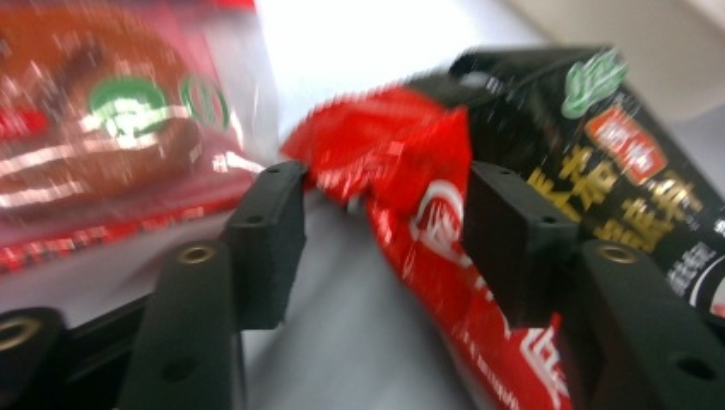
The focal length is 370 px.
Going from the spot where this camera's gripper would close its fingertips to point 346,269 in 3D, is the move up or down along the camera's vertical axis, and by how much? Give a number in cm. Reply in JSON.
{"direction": "down", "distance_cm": 2.5}

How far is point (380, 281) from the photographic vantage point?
0.119 metres

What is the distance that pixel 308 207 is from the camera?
12.1 cm

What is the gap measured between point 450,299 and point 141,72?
3.99 inches

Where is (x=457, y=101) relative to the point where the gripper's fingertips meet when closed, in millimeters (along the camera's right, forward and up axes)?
(26, 11, 29)

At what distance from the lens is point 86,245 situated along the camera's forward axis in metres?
0.085

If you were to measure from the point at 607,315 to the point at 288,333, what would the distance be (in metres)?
0.078

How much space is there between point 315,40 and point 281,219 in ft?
0.328

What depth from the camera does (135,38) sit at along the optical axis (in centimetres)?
10.2

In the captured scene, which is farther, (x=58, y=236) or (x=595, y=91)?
(x=595, y=91)

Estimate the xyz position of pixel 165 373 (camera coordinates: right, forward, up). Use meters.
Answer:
(-0.026, 0.048, -0.022)

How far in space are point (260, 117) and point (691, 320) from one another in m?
0.122

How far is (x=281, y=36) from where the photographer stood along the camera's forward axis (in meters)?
0.145

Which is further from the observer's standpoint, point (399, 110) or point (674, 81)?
point (674, 81)

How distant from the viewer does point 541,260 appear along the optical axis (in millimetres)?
74

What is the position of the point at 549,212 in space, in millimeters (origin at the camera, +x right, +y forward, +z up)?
(38, 76, -2)

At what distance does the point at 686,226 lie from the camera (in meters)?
0.138

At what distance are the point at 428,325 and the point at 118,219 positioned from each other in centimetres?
9.2

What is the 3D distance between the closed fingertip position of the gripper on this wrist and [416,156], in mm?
14

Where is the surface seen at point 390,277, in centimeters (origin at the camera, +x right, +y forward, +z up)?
(0.9, 12.0, -2.3)

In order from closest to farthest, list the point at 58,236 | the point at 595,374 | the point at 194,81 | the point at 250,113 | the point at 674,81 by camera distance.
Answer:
the point at 595,374 < the point at 58,236 < the point at 194,81 < the point at 250,113 < the point at 674,81

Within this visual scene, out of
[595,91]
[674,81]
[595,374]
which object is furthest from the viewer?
[674,81]

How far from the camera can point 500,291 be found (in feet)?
0.274

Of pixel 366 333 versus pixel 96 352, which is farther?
pixel 366 333

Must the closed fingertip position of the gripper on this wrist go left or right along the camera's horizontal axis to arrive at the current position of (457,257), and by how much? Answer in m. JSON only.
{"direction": "right", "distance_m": 0.021}

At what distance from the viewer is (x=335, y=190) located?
9.5 centimetres

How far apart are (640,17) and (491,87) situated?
96mm
